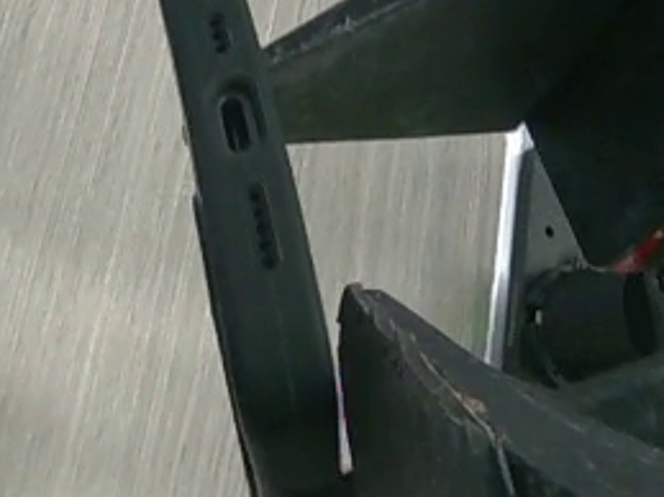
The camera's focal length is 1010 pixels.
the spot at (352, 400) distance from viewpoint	13.7 centimetres
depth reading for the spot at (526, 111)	22.2 centimetres
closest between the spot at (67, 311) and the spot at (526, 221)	the spot at (67, 311)
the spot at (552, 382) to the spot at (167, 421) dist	20.2 centimetres
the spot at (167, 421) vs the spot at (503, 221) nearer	the spot at (167, 421)
